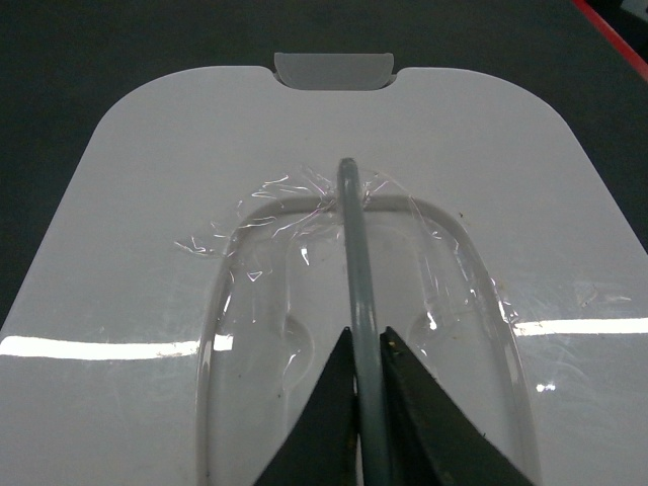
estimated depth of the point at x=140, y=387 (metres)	0.113
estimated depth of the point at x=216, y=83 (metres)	0.198
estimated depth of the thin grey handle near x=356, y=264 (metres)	0.092
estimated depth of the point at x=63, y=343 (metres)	0.121
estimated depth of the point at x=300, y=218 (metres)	0.155
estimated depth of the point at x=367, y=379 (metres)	0.080
